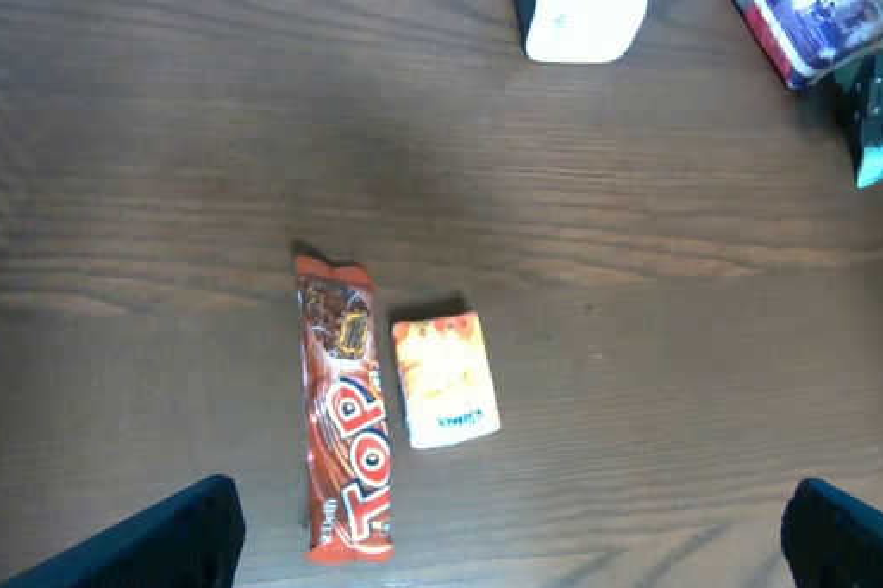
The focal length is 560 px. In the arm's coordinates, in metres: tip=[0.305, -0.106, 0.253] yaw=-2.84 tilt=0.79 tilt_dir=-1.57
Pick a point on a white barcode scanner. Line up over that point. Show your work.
White barcode scanner: pixel (576, 31)
Where the gripper would land: (385, 487)
Offset right in the image ≈ 0.117 m
Offset up in the image ≈ 0.329 m
Image right, in the arm's axes = (cos(yaw), sin(yaw)) = (cos(-2.84), sin(-2.84)) = (-0.955, -0.297)
Image up, in the arm's axes = (-sin(yaw), cos(yaw)) = (0.297, -0.955)
Move = offset right × image right + offset up × image up = 0.117 × (-0.955, -0.297) + 0.329 × (0.297, -0.955) = (-0.014, -0.349) m
Target = tip + move = (0.305, -0.106) + (-0.014, -0.349) = (0.291, -0.455) m
Distance to move = √((-0.014)² + (-0.349)²) = 0.349 m
Lined up already (within 0.02 m)? 0.349 ≥ 0.02, so no
